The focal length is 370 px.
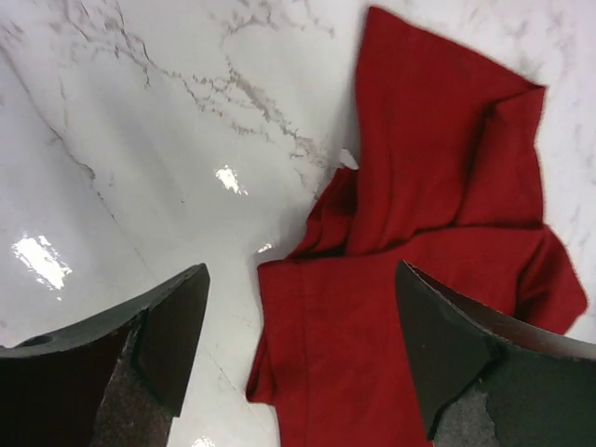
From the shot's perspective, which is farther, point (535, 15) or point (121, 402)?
point (535, 15)

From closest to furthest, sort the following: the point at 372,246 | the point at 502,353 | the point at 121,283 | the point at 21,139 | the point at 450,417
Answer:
the point at 502,353 < the point at 450,417 < the point at 21,139 < the point at 121,283 < the point at 372,246

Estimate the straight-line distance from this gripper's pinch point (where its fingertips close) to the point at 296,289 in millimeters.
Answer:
41

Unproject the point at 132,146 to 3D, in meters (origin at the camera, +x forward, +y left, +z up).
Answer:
(0.148, 0.069, 0.032)

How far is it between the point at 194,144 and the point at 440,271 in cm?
15.3

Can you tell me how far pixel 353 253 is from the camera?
0.187 m

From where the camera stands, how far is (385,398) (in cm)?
20.3

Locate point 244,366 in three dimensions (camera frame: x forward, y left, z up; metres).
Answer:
(0.193, 0.031, -0.075)

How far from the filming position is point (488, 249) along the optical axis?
0.227 m

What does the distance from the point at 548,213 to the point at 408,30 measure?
197 mm

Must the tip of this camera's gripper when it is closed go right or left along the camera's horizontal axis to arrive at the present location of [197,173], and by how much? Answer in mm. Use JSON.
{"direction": "left", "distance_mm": 45}

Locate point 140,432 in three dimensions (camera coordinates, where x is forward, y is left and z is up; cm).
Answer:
(8.7, 4.0, -5.0)

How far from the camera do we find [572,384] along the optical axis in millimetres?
50

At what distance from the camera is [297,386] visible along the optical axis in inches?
7.64

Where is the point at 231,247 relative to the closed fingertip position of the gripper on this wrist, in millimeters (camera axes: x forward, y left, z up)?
(26, 33, 8)

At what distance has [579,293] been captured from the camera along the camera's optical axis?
0.258 m

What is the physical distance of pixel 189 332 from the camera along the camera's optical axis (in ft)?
0.403

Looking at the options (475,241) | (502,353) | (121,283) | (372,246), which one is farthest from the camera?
(475,241)

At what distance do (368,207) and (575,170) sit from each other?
22.3cm

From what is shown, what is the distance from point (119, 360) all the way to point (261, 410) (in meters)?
0.147

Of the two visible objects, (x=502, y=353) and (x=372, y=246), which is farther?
(x=372, y=246)

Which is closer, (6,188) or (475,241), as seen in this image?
(6,188)

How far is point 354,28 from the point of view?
18.0 cm

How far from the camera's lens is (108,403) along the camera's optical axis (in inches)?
2.87

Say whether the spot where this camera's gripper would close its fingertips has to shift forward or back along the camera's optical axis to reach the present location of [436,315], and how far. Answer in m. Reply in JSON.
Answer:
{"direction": "back", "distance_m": 0.048}

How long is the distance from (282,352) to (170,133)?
0.399 feet

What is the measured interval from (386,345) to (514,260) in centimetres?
10.8
